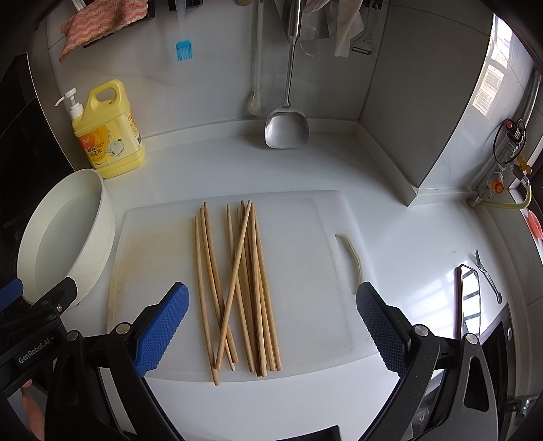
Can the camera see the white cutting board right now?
yes
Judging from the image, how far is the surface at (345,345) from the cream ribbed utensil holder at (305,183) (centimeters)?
not visible
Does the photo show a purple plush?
no
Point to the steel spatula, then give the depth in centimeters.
(287,126), 39.0 cm
